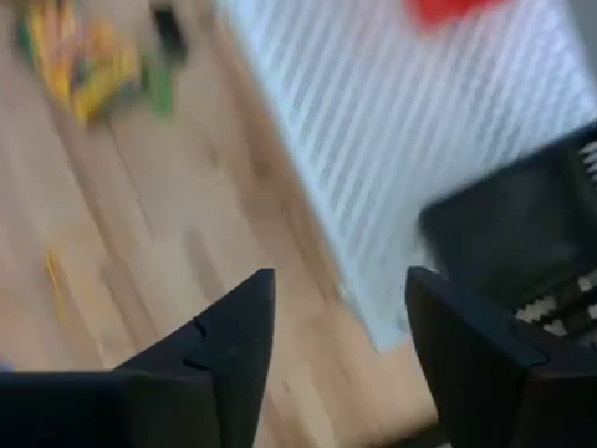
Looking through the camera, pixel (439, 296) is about 0.086 metres away.
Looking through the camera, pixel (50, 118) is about 0.373 metres away.
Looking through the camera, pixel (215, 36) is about 0.383 metres away.
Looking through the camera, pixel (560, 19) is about 0.271 metres away.
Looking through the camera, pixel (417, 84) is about 0.262 metres away.
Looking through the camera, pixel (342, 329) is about 0.404 metres away.
